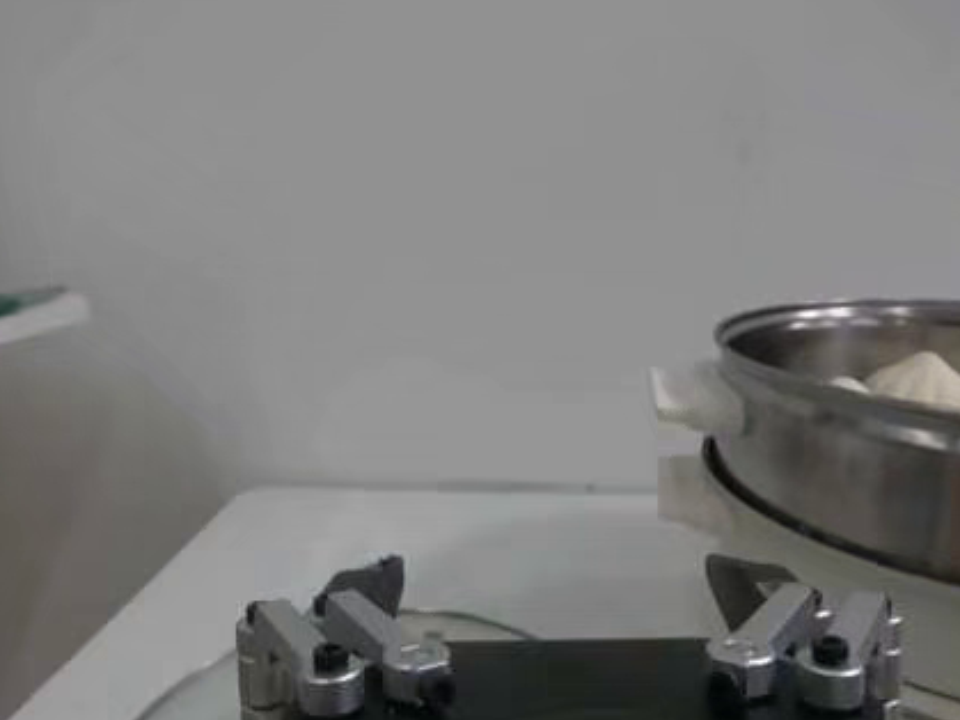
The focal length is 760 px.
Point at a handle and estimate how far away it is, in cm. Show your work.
Location: (697, 402)
Edge pixels: (654, 398), (741, 398)
Apparent span = 741 - 654 = 87 px
Physical span ≈ 4.5 cm
Depth = focal length × physical span / apparent span = 760 × 4.5 / 87 = 39.3 cm
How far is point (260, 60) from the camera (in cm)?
67.3
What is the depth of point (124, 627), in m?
0.54
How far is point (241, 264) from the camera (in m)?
0.73
